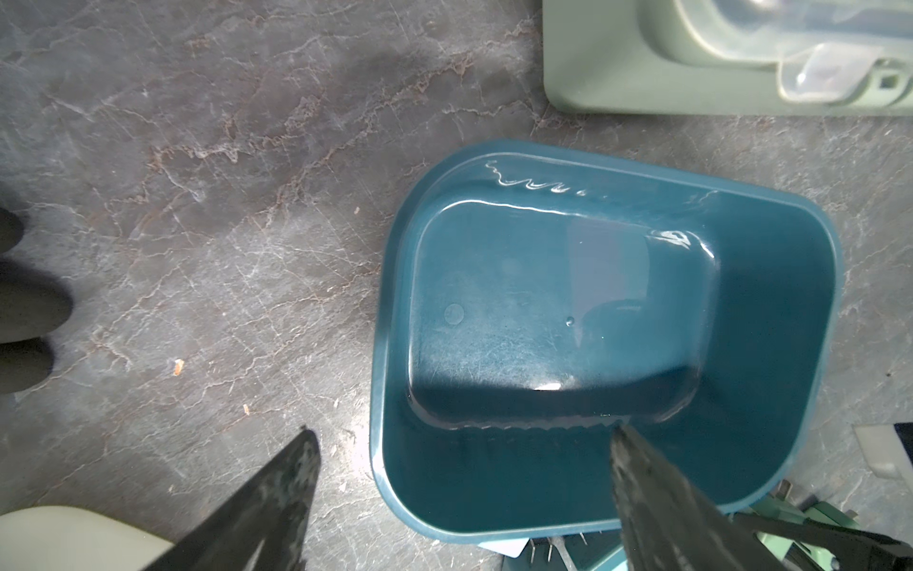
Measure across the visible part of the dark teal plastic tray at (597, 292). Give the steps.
Real size ≈ 16.3 cm
Edge pixels: (569, 533), (631, 162)
Size in the image = √((631 - 569)² + (533 - 162)²) = 376 px
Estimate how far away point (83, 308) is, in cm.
15.4
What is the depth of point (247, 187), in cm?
16.1
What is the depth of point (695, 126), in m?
0.210
